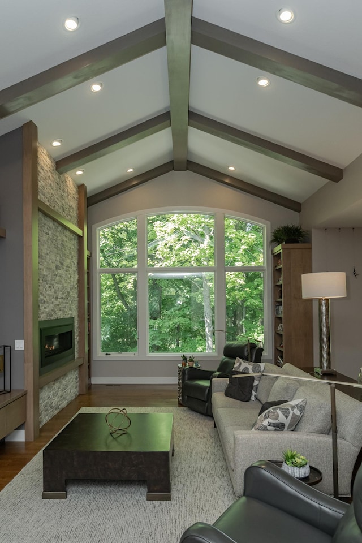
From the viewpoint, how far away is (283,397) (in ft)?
13.6

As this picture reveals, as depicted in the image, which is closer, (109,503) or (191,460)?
(109,503)

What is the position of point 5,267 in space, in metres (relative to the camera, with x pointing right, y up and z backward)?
(-1.96, 0.04, -4.97)

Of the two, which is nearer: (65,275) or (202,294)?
(65,275)

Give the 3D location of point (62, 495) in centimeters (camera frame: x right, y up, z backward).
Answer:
(-90, -171, -340)

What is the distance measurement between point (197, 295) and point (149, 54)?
474 cm

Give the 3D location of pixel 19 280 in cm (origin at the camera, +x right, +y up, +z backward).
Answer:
(-180, -10, -496)

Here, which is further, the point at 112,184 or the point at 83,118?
the point at 112,184

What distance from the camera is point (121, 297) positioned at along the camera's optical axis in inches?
333

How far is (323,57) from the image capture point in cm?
396

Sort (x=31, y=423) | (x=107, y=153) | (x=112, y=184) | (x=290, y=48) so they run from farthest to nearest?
(x=112, y=184), (x=107, y=153), (x=31, y=423), (x=290, y=48)

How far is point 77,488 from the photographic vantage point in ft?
11.7

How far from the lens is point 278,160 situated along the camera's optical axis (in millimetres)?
6328

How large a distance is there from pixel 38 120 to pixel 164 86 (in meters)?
1.53

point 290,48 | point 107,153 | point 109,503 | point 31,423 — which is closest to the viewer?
point 109,503

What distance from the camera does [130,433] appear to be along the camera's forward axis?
3.91 metres

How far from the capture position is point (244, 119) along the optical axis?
5637mm

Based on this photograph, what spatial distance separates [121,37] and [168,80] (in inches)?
32.4

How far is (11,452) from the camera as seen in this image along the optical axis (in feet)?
14.7

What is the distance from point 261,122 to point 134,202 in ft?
11.5

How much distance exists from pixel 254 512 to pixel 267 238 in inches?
257

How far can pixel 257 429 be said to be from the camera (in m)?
3.37

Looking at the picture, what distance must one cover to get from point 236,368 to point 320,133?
9.73 ft
